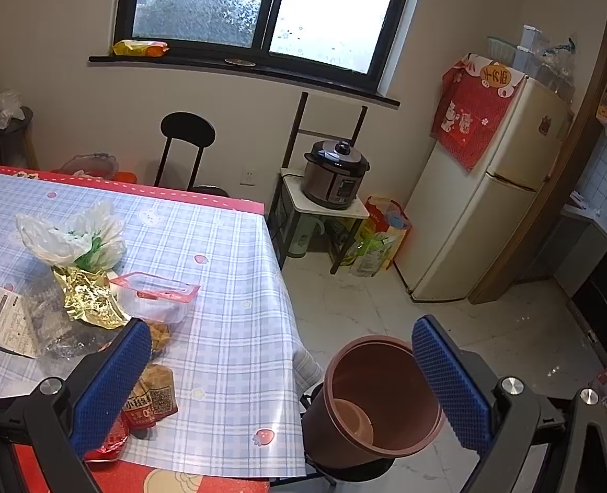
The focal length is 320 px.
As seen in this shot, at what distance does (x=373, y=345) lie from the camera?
25.05 inches

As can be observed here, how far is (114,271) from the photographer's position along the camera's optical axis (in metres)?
0.534

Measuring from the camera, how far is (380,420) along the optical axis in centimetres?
69.9

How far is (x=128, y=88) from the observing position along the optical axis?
46.86 inches

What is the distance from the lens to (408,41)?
4.473ft

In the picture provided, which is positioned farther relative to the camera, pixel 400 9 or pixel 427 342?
pixel 400 9

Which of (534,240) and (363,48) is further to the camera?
(534,240)

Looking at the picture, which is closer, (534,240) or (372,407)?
(372,407)

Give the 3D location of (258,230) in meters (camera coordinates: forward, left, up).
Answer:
(0.740, 0.105, 0.037)

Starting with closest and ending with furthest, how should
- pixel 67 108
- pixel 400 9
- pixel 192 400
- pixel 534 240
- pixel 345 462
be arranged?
pixel 192 400 → pixel 345 462 → pixel 67 108 → pixel 400 9 → pixel 534 240

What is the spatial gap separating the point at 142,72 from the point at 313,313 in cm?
141.0

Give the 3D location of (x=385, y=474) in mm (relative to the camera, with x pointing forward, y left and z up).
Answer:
(1005, -339, -898)

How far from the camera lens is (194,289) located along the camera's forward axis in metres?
0.509

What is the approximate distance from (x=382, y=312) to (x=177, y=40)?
173.6cm

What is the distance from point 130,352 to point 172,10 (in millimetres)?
1614

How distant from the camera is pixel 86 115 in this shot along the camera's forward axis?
1.194 metres

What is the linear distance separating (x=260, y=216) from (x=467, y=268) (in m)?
1.432

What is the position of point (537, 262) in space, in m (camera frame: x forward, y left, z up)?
(2.197, -1.991, -0.166)

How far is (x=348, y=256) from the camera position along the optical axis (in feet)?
6.049

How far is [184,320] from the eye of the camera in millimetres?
511

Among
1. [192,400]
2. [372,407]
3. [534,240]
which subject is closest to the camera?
[192,400]

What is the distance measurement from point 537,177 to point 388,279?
107.1 centimetres

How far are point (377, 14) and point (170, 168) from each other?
4.600 feet
